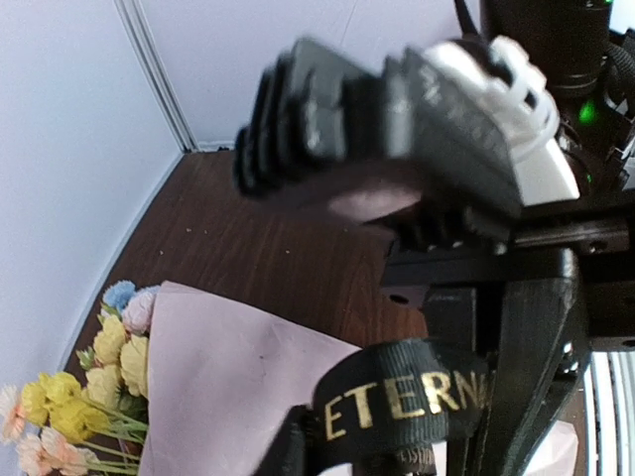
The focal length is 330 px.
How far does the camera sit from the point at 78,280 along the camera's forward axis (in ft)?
1.521

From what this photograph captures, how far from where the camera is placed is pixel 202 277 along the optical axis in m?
0.457

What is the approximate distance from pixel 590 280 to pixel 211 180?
0.613 metres

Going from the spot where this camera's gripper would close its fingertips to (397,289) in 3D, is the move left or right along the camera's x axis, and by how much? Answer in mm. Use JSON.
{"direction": "right", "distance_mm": 24}

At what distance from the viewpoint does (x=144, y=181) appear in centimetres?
61.2

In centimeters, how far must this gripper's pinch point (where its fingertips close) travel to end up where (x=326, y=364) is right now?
20.8

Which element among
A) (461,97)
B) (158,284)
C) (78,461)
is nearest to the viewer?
(461,97)

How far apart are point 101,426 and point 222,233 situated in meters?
0.330

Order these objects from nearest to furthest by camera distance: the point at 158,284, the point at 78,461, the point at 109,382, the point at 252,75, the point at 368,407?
the point at 368,407 < the point at 78,461 < the point at 109,382 < the point at 158,284 < the point at 252,75

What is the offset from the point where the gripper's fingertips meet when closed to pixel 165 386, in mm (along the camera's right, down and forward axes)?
(-143, 69, 163)

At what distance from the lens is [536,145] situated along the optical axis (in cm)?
6.9

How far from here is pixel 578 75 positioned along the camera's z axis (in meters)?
0.087

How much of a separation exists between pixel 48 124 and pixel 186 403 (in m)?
0.469

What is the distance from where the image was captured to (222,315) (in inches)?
12.50

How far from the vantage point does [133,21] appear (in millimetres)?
477

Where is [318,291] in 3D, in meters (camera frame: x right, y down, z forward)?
(-0.008, 0.054, 0.415)

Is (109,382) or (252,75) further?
(252,75)

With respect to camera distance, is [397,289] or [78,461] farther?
[78,461]

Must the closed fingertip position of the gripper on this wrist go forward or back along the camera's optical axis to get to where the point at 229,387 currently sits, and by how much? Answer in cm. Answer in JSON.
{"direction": "forward", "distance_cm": 18.1}

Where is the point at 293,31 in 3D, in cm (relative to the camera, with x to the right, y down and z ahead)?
(-5.7, -37.7, 49.8)

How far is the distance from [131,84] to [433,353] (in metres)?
0.709

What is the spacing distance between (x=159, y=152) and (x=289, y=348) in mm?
561

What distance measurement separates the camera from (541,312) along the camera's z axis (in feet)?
0.240

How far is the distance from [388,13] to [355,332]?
485 mm

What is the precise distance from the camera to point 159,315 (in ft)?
0.971

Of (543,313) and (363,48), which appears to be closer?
(543,313)

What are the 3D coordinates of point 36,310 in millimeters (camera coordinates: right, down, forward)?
(-446, 97, 377)
